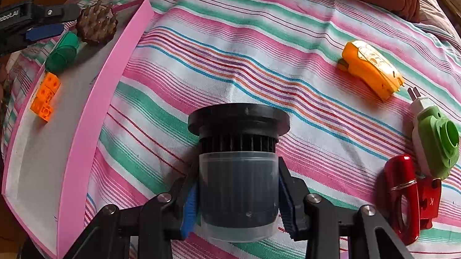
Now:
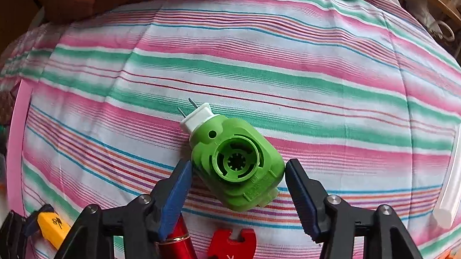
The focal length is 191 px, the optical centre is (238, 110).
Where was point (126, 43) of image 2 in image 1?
[315, 14]
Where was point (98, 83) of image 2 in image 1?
[292, 35]
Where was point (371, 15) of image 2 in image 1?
[458, 59]
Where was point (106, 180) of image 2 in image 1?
[325, 130]
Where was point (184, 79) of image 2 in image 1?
hidden
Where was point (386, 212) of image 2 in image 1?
on the gripper
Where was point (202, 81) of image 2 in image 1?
hidden
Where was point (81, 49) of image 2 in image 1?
out of view
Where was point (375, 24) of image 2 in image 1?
out of view
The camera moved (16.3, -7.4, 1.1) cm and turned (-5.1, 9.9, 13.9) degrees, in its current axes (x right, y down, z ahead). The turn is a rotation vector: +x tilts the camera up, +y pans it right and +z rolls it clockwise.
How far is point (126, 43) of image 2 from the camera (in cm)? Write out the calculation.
Same point in image 1: (315, 14)
Lens distortion: too large to triangulate
Depth by eye ≈ 19.3 cm
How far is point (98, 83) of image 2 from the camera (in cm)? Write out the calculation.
Same point in image 1: (292, 35)
Lens distortion: too large to triangulate
Depth by eye ≈ 17.2 cm
